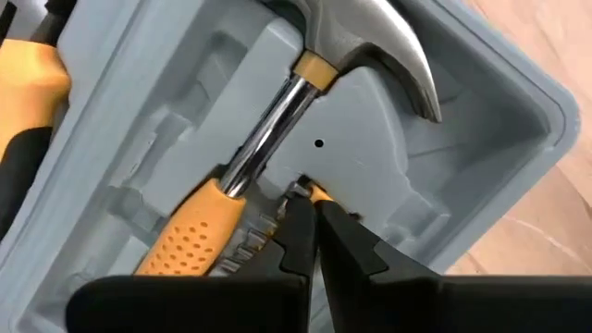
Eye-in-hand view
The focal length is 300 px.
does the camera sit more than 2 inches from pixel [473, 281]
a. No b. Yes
a
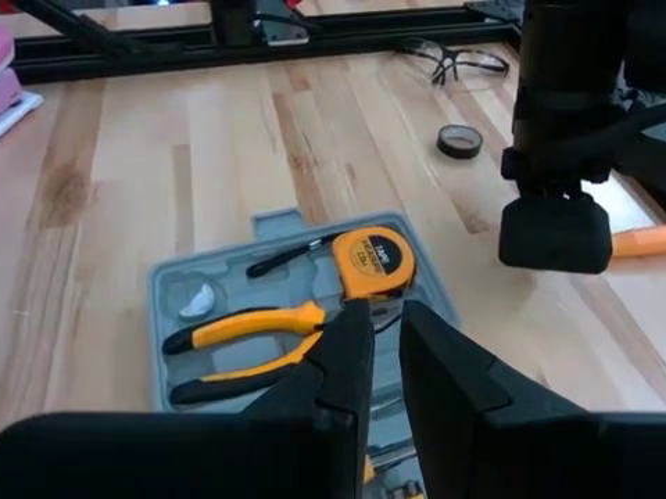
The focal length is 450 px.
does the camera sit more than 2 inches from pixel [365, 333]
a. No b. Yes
b
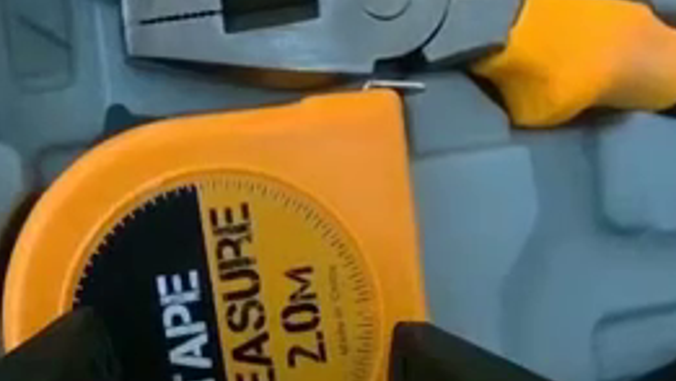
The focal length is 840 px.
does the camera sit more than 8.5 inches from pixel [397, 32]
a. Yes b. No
b
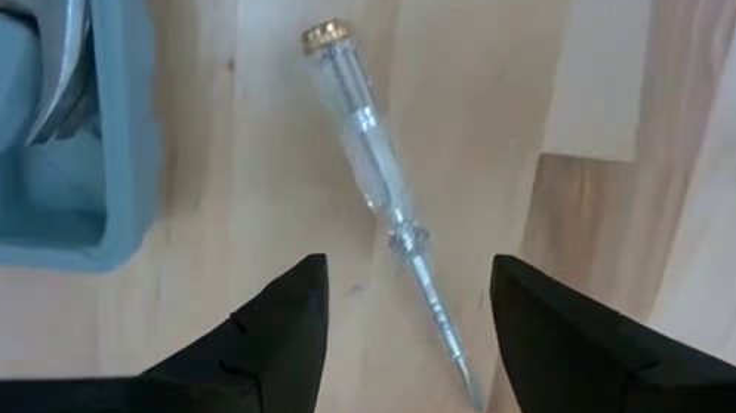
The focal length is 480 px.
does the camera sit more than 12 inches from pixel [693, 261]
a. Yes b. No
b
